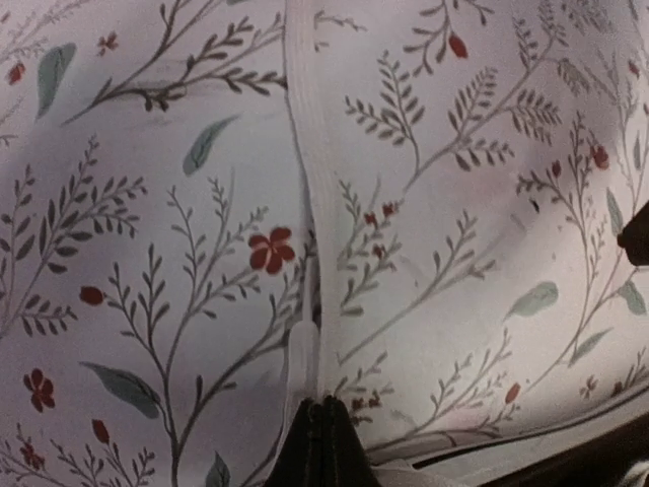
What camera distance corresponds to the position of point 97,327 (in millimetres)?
94

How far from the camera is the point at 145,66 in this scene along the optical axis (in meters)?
0.101

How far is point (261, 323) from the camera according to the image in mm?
99

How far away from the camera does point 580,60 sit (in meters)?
0.118

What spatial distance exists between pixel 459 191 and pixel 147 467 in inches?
5.66

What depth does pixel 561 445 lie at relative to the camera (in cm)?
9.2

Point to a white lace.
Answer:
(302, 350)

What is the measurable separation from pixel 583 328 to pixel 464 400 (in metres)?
0.060

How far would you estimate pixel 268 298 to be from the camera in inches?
3.94

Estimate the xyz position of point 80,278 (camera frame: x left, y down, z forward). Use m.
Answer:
(0.080, 0.013, 0.095)

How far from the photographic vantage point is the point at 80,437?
3.56 inches

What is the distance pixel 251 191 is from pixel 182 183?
0.022 meters

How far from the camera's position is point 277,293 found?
100 millimetres

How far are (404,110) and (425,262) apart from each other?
0.050m

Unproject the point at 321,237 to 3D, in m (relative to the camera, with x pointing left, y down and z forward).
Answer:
(0.000, 0.000, 0.102)
